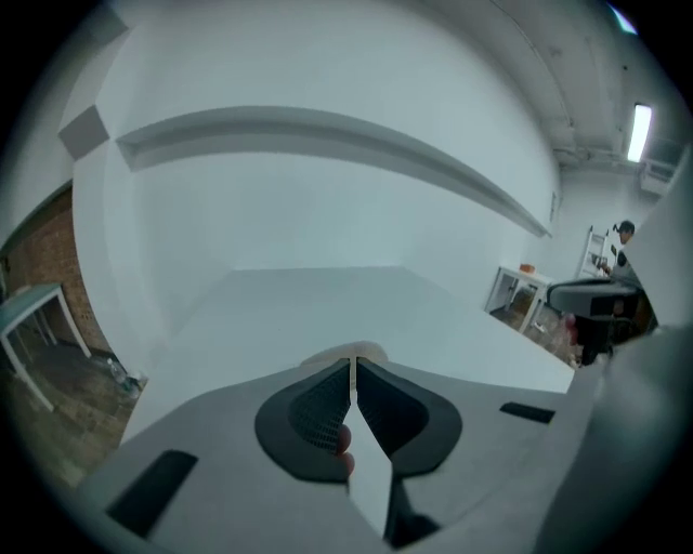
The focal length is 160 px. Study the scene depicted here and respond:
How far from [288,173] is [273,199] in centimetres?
14.6

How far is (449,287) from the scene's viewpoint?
1.38m

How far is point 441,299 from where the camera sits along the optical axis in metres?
0.65

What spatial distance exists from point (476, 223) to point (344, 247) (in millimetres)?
1247

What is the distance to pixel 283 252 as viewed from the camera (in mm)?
813

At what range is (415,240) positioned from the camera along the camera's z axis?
106.4 cm

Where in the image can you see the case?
[344, 353]

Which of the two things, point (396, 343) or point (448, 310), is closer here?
point (396, 343)

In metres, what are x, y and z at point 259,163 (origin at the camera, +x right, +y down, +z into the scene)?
(-0.438, -0.529, 0.626)

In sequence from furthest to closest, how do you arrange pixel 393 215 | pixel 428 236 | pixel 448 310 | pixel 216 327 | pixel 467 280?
1. pixel 467 280
2. pixel 428 236
3. pixel 393 215
4. pixel 448 310
5. pixel 216 327

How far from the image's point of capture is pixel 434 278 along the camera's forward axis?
1261 mm

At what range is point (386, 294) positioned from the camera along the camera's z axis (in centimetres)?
65.0

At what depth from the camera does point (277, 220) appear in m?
0.75

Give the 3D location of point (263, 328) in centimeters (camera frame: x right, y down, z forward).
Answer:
(-23.1, 13.9, 38.8)

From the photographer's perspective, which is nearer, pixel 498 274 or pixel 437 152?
pixel 437 152

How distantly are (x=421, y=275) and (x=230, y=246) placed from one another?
1251mm

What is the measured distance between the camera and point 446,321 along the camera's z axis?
488mm

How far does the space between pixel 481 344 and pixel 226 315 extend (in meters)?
0.75
